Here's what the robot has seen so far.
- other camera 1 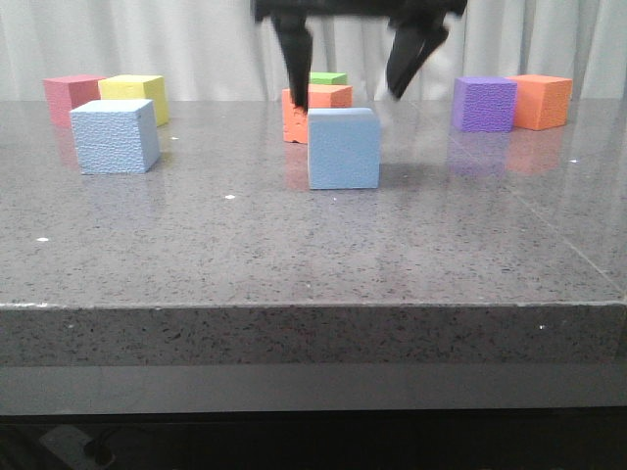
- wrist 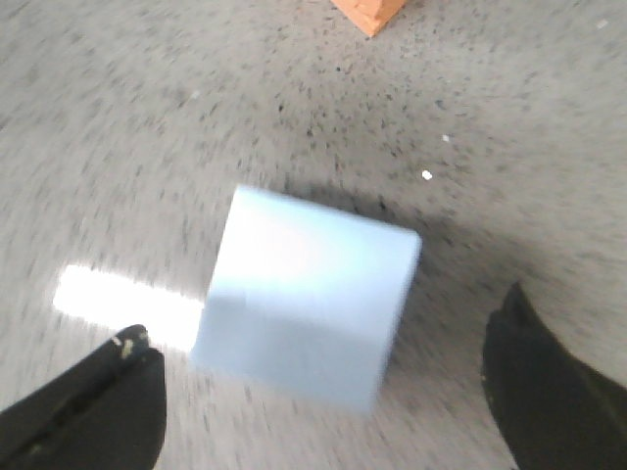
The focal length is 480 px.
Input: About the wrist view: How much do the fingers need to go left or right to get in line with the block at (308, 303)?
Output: 0.004 metres to the left.
